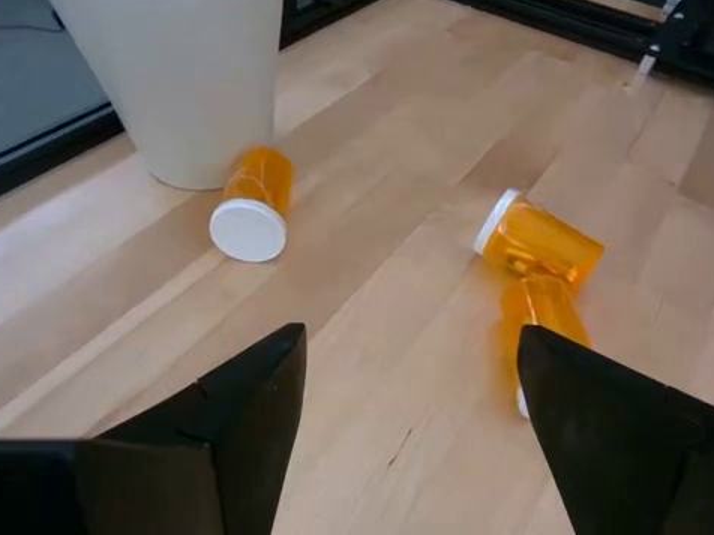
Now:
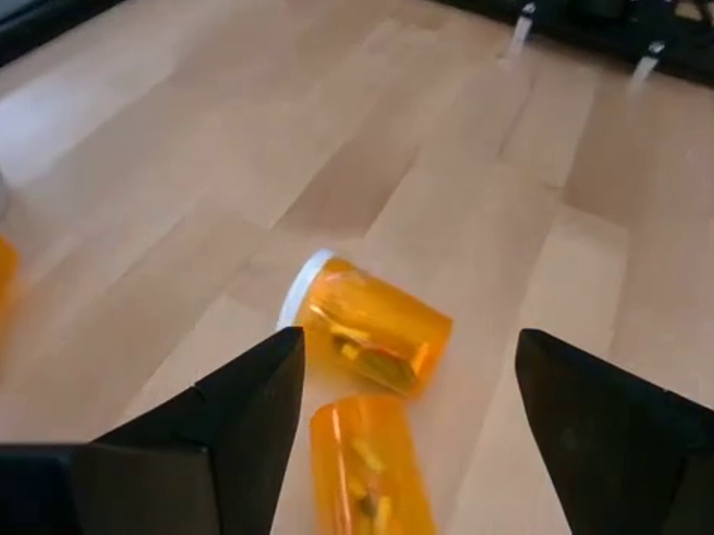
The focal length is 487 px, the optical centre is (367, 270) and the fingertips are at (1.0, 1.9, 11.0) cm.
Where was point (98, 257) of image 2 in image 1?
[336, 189]
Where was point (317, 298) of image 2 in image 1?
[504, 224]
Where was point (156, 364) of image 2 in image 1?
[382, 260]
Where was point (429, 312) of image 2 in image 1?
[586, 239]
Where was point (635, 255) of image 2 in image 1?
out of view
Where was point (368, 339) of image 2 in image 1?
[533, 259]
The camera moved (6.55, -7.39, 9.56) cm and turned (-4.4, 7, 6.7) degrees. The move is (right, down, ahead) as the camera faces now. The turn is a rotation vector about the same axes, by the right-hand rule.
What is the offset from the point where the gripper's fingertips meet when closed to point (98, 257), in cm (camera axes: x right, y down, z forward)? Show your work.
Same point in image 1: (336, 189)
Lens distortion: small
Without the rotation = (336, 189) rotated by (4.4, -7, -6.7) degrees = (263, 156)
Shift in x = 263 - 98 = 165 px
Pixels from centre = 263 - 367 = -104 px
Depth = (focal length * move right - pixels from centre * move ahead) / shift = (487 * 6.55 - (-104) * 9.56) / 165 = (3189.85 - (-994.24)) / 165 = 4184.09 / 165 = 25.4 cm
Right of the camera = (x - centre x) * depth / focal length = (98 - 367) * 25.4 / 487 = -14.0 cm
Down from the camera = (y - centre y) * depth / focal length = (257 - 270) * 25.4 / 487 = -0.7 cm
Offset = (right, down, depth) - fingertips = (-14.0, -0.7, 25.4) - (1.0, 1.9, 11.0) = (-15.0, -2.6, 14.4) cm
Would the fingertips close on that exact spot? no
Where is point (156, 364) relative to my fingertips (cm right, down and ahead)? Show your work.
Same point in image 1: (382, 260)
Lens distortion: small
Without the rotation = (382, 260) rotated by (4.4, -7, -6.7) degrees = (319, 224)
Shift in x = 319 - 156 = 163 px
Pixels from centre = 319 - 367 = -48 px
Depth = (focal length * move right - pixels from centre * move ahead) / shift = (487 * 6.55 - (-48) * 9.56) / 163 = (3189.85 - (-458.88)) / 163 = 3648.73 / 163 = 22.4 cm
Right of the camera = (x - centre x) * depth / focal length = (156 - 367) * 22.4 / 487 = -9.7 cm
Down from the camera = (y - centre y) * depth / focal length = (364 - 270) * 22.4 / 487 = 4.3 cm
Offset = (right, down, depth) - fingertips = (-9.7, 4.3, 22.4) - (1.0, 1.9, 11.0) = (-10.7, 2.4, 11.4) cm
Would the fingertips close on that exact spot? no
